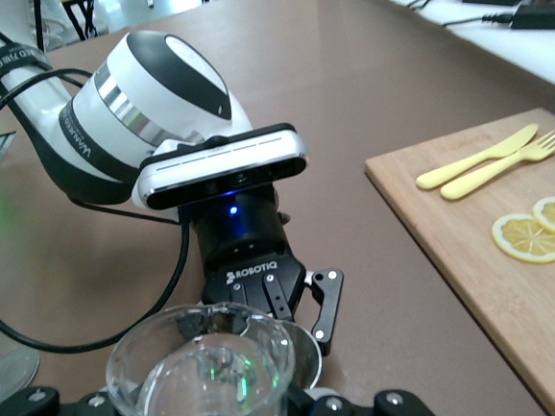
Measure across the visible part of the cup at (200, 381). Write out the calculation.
Real span: about 5.7 cm
Edges: (107, 381), (290, 381)
Apparent span = 290 - 107 = 183 px
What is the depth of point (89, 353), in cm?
37.9
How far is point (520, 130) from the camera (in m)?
0.440
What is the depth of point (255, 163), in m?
0.253
